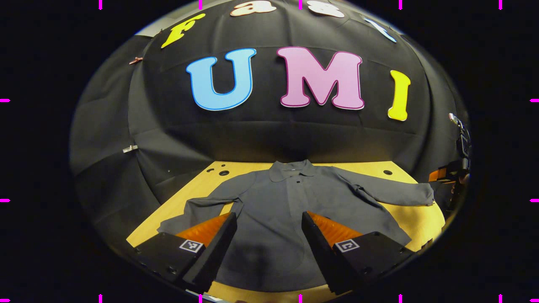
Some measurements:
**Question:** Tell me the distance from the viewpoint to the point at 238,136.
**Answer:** Roughly 0.630 m

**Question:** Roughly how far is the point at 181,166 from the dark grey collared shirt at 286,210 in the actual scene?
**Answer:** Roughly 0.700 m

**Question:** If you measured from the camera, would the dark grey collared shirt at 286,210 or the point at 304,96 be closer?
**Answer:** The dark grey collared shirt at 286,210

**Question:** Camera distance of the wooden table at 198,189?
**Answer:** Roughly 0.510 m

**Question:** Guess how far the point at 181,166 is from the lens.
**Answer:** Roughly 0.713 m

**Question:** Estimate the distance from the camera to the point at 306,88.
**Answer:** Roughly 0.450 m

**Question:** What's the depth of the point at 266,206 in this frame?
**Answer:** Roughly 0.404 m

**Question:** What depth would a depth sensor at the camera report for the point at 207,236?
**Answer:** Roughly 0.092 m

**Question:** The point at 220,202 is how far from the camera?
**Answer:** Roughly 0.405 m

